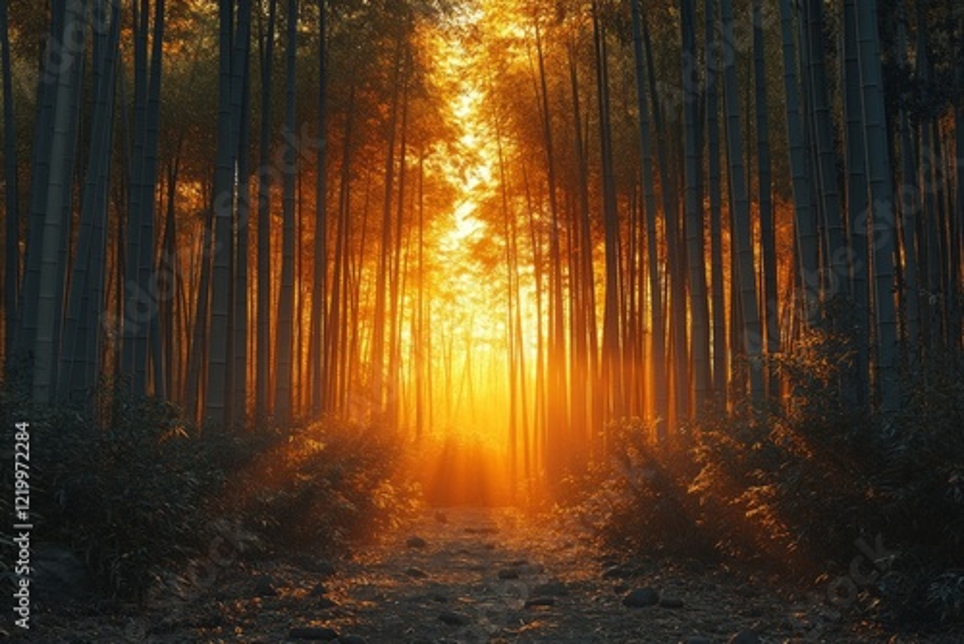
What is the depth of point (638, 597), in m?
6.18
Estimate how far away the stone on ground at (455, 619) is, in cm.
583.4
